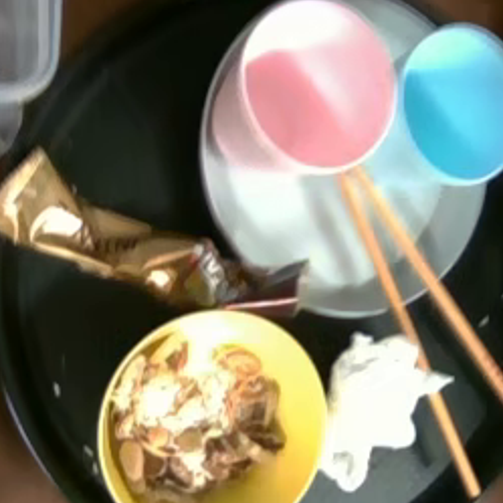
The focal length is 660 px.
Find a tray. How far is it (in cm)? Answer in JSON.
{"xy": [112, 120], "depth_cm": 35.0}
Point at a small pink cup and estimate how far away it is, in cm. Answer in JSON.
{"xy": [306, 104], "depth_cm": 33.3}
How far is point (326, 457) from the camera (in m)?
0.376
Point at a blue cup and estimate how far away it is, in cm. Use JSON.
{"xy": [453, 142], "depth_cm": 34.4}
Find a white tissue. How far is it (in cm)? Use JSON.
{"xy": [380, 384], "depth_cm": 37.1}
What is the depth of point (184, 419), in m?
0.346
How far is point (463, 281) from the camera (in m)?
0.436
